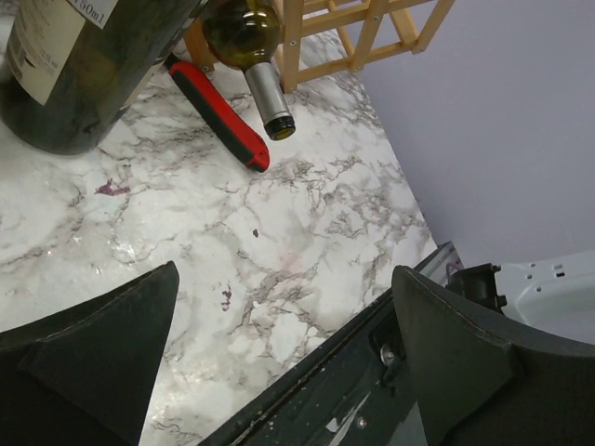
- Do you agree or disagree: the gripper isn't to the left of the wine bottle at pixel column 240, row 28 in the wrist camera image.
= agree
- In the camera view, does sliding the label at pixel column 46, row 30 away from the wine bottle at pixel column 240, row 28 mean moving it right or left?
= left
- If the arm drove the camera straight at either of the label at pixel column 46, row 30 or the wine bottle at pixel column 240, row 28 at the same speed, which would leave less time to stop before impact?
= the label
